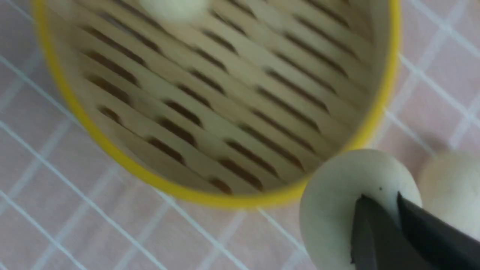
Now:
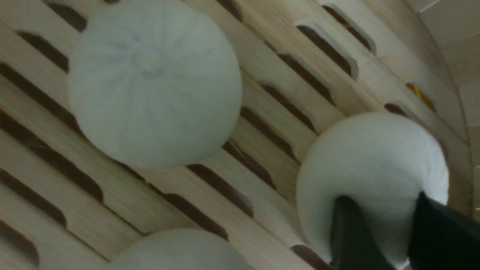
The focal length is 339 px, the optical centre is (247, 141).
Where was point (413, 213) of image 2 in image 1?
on the gripper
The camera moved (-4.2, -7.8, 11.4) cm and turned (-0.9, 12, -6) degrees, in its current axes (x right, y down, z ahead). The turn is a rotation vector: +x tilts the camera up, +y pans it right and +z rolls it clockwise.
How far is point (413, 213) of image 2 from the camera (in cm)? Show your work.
Match in image 1: it moves with the camera, so can't triangulate
Depth ≈ 10.1 cm
